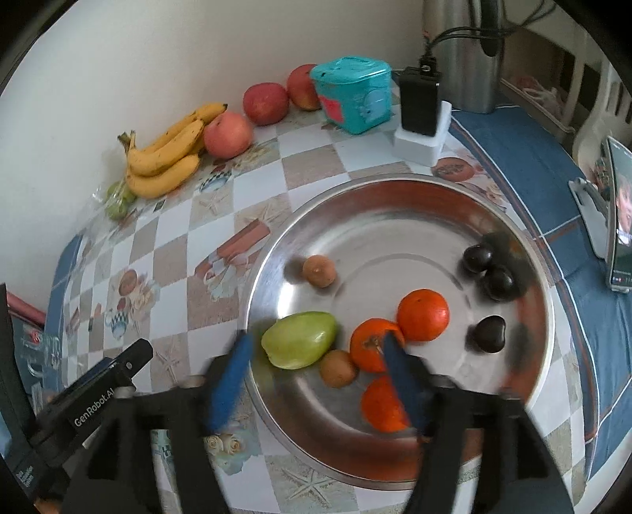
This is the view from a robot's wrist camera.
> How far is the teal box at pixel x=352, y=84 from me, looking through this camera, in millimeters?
200 mm
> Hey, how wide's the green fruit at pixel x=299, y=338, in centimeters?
3.6 cm
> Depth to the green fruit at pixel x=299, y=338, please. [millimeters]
155 mm
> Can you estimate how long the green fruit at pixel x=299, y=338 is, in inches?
2.0 in
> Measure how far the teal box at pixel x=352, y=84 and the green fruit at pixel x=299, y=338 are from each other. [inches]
9.9 in
